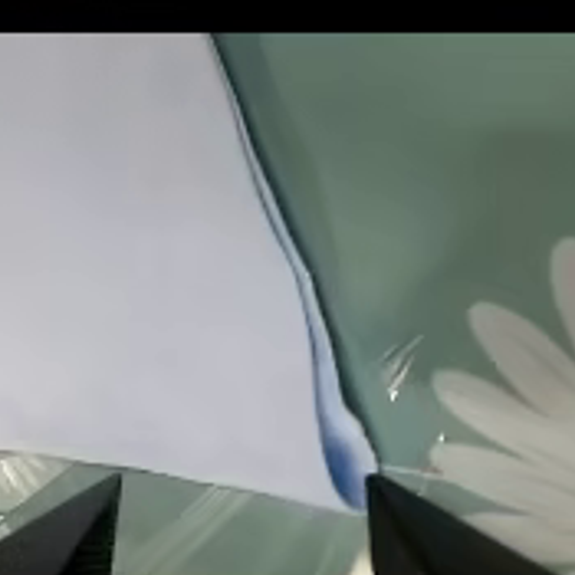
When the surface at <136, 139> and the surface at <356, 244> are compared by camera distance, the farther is the surface at <136, 139>.
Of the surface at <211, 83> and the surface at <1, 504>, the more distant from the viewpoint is the surface at <1, 504>.
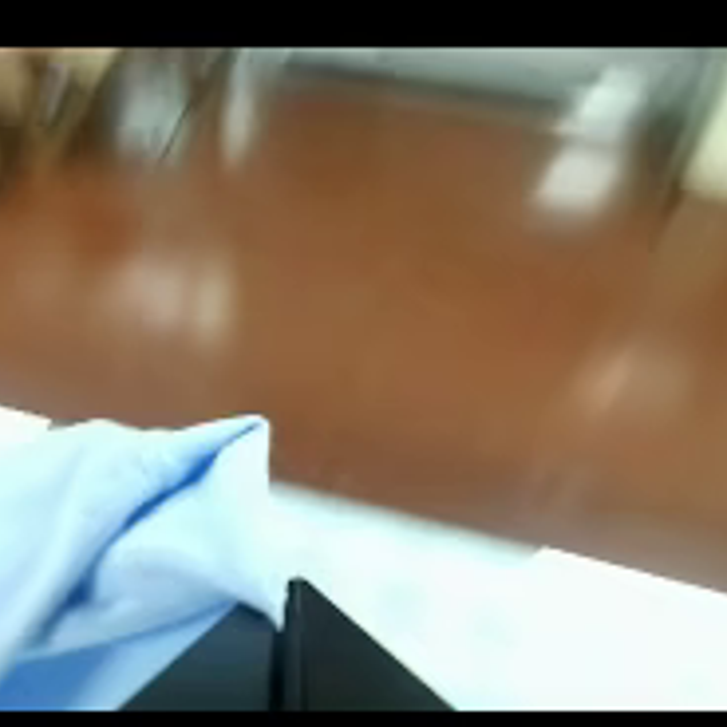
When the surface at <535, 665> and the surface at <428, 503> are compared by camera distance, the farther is the surface at <428, 503>.
